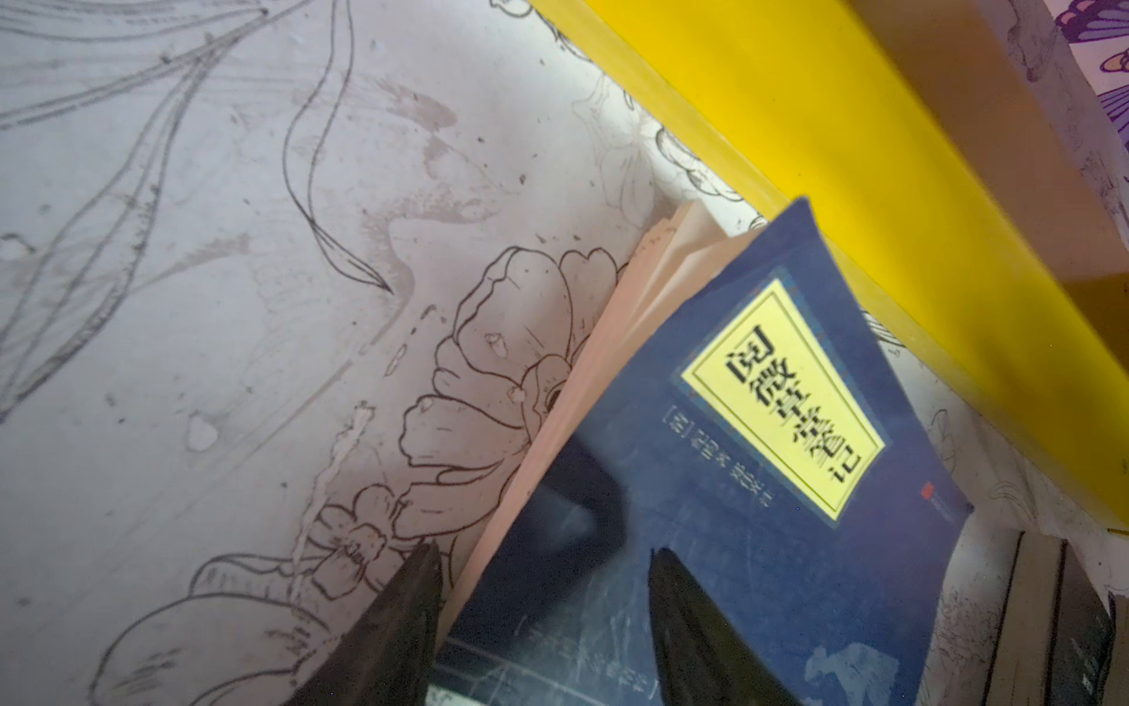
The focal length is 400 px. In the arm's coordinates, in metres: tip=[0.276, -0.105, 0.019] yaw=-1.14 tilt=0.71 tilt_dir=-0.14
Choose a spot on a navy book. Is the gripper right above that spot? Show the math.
Navy book: pixel (750, 454)
Spot straight below the gripper: (534, 569)
Gap right in the image ≈ 0.069 m
Gap up in the image ≈ 0.022 m
Image right, in the arm's axes = (cos(yaw), sin(yaw)) = (cos(-1.14), sin(-1.14)) = (0.418, -0.909)
Image up, in the arm's axes = (-sin(yaw), cos(yaw)) = (0.909, 0.418)
Move = gap right · image right + gap up · image up = 0.069 · (0.418, -0.909) + 0.022 · (0.909, 0.418) = (0.049, -0.054) m
Target = tip + move = (0.276, -0.105) + (0.049, -0.054) = (0.325, -0.159) m
Distance to move = √(0.049² + (-0.054)²) = 0.073 m
Lined up (within 0.02 m)? 0.073 ≥ 0.02, so no
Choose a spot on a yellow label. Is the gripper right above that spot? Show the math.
Yellow label: pixel (762, 373)
Spot straight below the gripper: (534, 569)
Gap right in the image ≈ 0.069 m
Gap up in the image ≈ 0.045 m
Image right, in the arm's axes = (cos(yaw), sin(yaw)) = (cos(-1.14), sin(-1.14)) = (0.418, -0.909)
Image up, in the arm's axes = (-sin(yaw), cos(yaw)) = (0.909, 0.418)
Move = gap right · image right + gap up · image up = 0.069 · (0.418, -0.909) + 0.045 · (0.909, 0.418) = (0.070, -0.044) m
Target = tip + move = (0.276, -0.105) + (0.070, -0.044) = (0.346, -0.149) m
Distance to move = √(0.070² + (-0.044)²) = 0.083 m
Lined up (within 0.02 m)? 0.083 ≥ 0.02, so no
